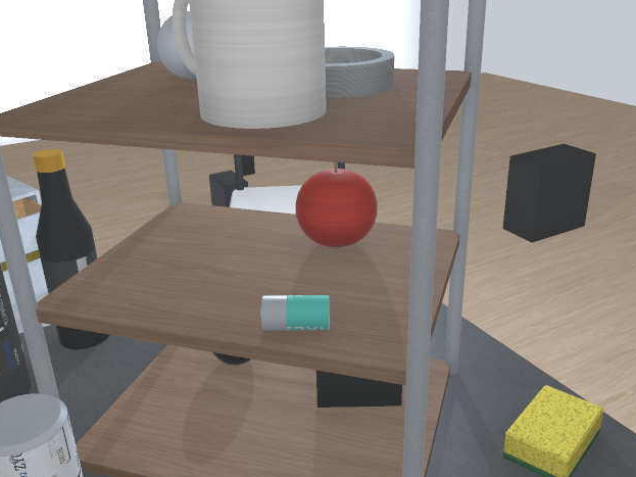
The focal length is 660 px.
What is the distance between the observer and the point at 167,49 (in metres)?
0.55

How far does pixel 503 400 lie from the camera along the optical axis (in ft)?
2.20

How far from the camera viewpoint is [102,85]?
0.57 meters

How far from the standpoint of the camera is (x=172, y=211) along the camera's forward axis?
0.71 m

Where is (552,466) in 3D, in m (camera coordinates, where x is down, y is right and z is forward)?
(0.196, 0.202, 0.565)

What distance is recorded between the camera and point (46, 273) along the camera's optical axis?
74.1 cm

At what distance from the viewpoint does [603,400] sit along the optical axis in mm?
2014

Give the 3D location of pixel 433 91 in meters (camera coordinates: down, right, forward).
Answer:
(-0.079, 0.062, 0.356)

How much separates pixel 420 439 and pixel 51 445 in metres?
0.26

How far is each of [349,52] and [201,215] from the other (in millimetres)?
245

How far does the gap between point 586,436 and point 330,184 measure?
319 mm

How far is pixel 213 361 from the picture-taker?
728 millimetres

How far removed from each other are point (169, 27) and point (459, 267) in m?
0.35

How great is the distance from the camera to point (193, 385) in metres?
0.69

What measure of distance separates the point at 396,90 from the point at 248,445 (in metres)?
0.34

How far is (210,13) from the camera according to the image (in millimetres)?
406

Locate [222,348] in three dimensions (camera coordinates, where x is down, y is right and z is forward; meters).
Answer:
(0.082, -0.071, 0.487)

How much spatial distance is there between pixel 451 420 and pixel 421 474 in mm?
183
